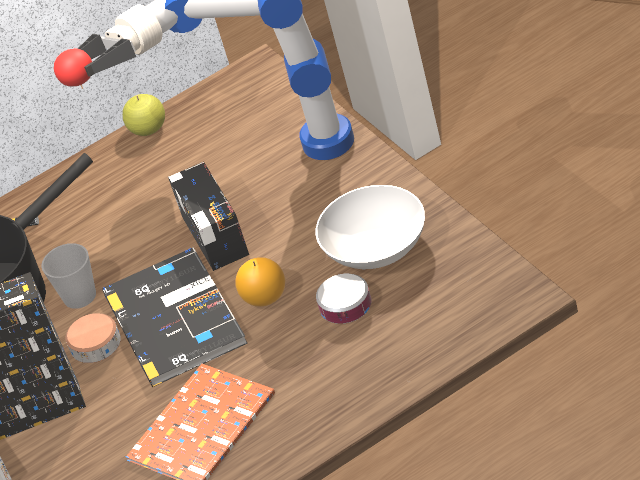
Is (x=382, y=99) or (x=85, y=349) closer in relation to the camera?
(x=85, y=349)

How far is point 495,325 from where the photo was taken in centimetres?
325.5

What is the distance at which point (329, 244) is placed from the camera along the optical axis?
11.256 feet

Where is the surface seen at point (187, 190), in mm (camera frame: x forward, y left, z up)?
(3495, 221, 83)

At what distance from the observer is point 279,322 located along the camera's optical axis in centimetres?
336.2

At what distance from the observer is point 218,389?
3.270 metres

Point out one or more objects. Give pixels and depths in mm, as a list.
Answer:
- box (208, 216): 3436 mm

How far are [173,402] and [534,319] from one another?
0.576m

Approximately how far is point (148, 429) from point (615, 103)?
2020mm

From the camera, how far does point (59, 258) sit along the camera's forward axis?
3488 mm

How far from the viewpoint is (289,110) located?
12.281 feet

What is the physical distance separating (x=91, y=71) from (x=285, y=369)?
59.5 cm

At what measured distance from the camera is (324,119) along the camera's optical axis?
358.2 centimetres

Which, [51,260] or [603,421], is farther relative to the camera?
[603,421]

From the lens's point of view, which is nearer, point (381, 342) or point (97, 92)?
point (381, 342)

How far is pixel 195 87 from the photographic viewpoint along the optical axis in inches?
151.58

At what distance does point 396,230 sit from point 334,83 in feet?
5.842

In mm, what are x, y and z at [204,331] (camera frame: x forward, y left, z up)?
(3357, 185, -147)
